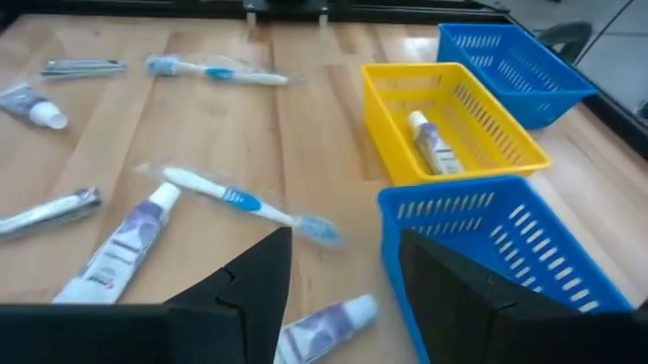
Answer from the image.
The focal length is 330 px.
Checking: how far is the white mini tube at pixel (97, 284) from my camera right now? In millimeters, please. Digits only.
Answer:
206
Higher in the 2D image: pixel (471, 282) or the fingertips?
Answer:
the fingertips
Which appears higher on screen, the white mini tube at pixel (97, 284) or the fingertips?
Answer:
the fingertips
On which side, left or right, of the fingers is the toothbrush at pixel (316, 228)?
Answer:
left
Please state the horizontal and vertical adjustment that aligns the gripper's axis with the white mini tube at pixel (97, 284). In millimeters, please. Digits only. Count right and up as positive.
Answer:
-152, -76
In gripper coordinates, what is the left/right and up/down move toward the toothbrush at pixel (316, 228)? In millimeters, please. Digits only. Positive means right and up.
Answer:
-14, -56
